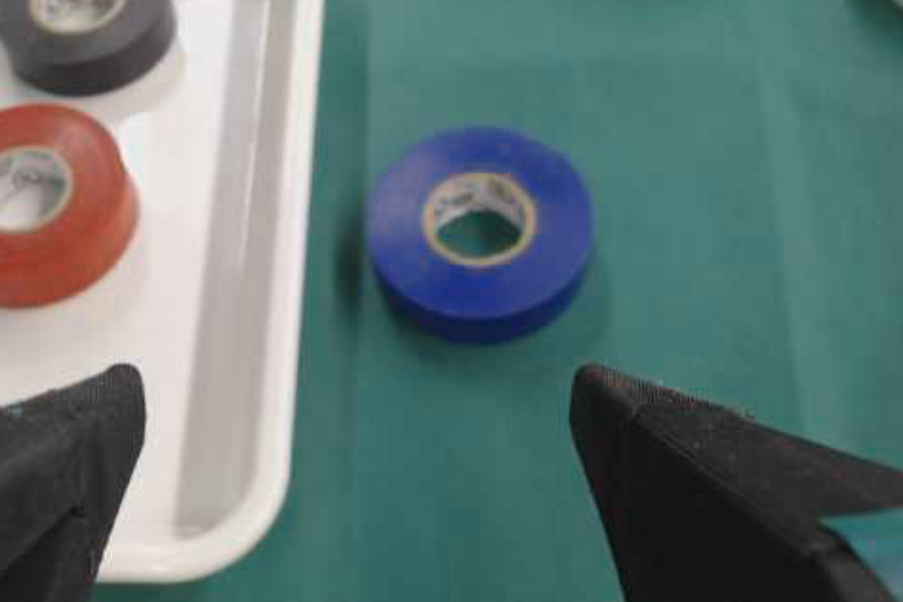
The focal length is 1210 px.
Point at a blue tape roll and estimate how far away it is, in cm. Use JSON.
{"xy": [469, 300], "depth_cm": 38.7}
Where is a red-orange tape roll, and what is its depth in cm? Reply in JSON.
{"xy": [25, 212], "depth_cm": 43.4}
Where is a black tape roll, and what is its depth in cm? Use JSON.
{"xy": [84, 14], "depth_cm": 48.0}
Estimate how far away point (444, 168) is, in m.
0.41
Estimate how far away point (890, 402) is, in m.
0.38
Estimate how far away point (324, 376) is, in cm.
39.9
